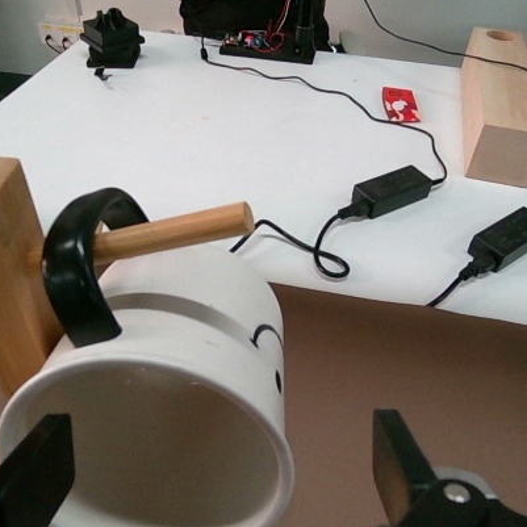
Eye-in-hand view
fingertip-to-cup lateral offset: left: 2.4 centimetres
